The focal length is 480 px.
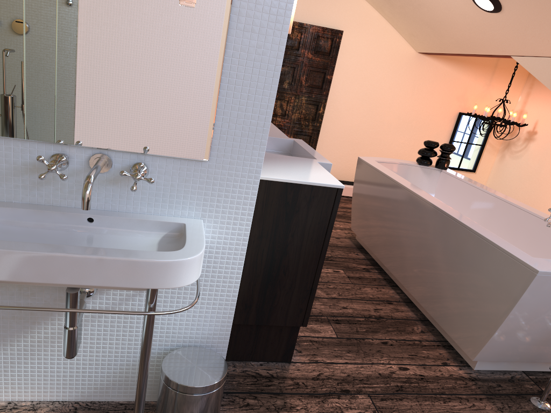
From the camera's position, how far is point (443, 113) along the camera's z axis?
521cm

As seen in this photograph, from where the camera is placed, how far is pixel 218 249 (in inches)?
61.4

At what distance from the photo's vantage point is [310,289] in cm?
199

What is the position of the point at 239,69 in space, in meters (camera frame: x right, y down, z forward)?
(-0.10, -0.44, 1.35)

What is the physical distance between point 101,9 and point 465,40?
11.2 feet

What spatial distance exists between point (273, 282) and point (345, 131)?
3.46 meters

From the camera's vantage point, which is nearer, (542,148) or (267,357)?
(267,357)

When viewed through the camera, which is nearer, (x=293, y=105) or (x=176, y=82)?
(x=176, y=82)

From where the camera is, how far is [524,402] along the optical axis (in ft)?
7.14

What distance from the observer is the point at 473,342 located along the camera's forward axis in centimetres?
224

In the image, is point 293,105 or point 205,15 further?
point 293,105

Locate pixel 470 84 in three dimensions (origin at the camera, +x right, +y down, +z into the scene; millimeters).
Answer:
(2099, -1523, 5132)

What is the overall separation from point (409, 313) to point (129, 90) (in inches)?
83.2

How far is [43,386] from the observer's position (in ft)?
5.51

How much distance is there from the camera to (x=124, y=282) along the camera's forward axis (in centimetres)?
118

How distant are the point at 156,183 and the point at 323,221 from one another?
2.31 feet

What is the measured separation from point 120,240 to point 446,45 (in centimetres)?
380

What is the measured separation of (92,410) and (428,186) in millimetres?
3042

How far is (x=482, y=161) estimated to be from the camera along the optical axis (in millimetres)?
5520

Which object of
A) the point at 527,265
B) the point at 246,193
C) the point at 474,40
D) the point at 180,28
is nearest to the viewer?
the point at 180,28

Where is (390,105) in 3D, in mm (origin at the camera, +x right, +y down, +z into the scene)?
(1220, -1274, 5064)

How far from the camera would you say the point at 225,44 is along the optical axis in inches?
51.3

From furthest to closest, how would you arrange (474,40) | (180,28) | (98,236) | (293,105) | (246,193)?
(293,105), (474,40), (246,193), (98,236), (180,28)
